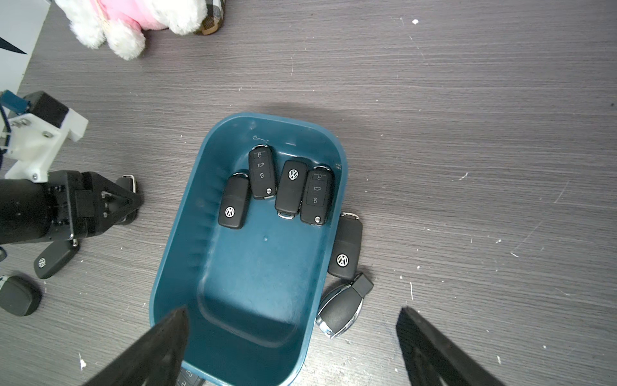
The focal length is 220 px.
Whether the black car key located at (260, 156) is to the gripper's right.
No
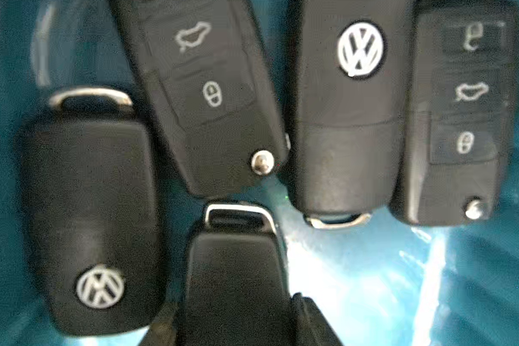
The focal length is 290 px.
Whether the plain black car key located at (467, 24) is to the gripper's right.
Yes
